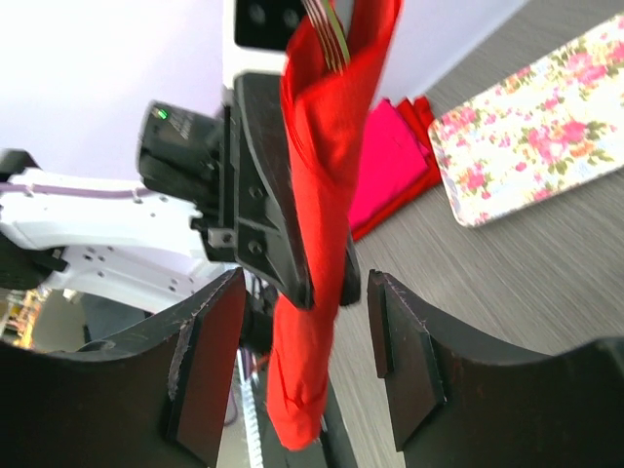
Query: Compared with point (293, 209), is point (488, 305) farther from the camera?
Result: yes
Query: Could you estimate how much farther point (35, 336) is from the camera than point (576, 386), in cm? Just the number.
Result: 154.3
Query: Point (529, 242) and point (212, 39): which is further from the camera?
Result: point (212, 39)
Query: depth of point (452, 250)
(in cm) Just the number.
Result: 49.5
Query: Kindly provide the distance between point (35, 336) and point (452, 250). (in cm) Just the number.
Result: 177.8
